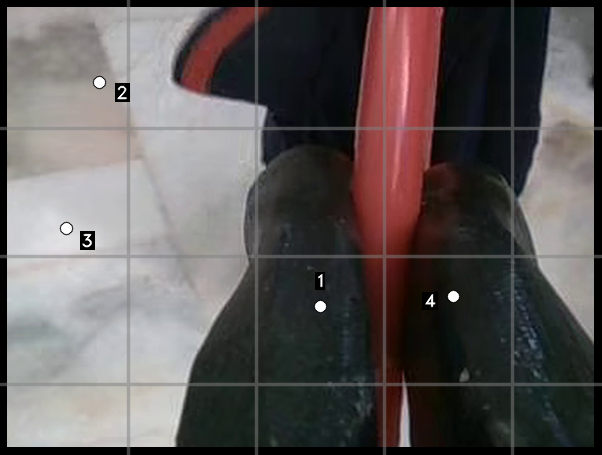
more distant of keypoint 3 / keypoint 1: keypoint 3
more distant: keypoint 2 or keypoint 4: keypoint 2
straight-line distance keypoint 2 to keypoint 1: 88 cm
